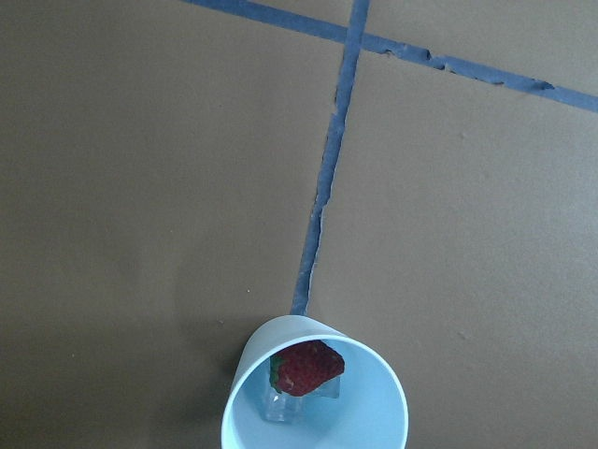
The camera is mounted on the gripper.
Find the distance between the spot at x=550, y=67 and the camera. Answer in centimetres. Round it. Around 28 centimetres.
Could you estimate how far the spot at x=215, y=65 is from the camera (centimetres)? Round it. Around 25 centimetres.
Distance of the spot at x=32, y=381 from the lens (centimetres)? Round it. Around 24 centimetres.
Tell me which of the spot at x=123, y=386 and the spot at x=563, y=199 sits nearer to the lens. The spot at x=123, y=386.
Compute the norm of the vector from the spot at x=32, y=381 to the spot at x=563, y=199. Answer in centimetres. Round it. Around 34 centimetres.
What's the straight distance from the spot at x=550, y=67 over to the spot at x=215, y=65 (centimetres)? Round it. Around 21 centimetres.
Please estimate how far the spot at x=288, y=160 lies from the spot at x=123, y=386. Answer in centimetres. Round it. Around 16 centimetres.
